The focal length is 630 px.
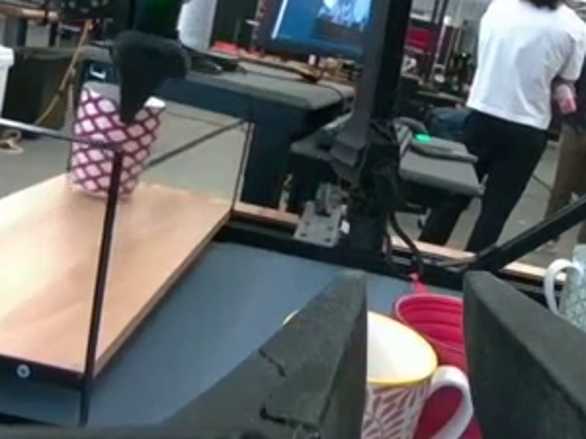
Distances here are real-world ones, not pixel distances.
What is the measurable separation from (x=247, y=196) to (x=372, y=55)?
425mm

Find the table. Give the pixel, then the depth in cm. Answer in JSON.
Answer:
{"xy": [413, 354], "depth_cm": 35.0}

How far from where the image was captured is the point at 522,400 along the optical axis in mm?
76

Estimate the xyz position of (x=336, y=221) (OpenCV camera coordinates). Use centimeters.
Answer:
(6.0, 0.2, 83.6)

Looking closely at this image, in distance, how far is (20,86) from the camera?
355.5 cm

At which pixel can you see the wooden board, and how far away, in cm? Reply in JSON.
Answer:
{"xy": [22, 270], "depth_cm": 49.4}

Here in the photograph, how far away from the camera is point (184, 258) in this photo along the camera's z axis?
0.573m

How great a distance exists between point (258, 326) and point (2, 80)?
3.166 metres

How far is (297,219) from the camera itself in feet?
2.821

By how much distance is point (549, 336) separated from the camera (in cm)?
7.7

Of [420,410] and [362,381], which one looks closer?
[362,381]

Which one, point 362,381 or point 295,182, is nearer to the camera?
point 362,381

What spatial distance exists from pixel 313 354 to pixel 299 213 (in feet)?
2.880

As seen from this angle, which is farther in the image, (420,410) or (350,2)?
(350,2)

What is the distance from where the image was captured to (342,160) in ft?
2.436

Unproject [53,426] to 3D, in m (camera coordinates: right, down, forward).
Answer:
(-0.144, 0.126, 0.408)

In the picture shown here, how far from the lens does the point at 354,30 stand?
1138 millimetres

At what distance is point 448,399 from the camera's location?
0.352 m

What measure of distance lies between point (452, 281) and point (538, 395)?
697mm
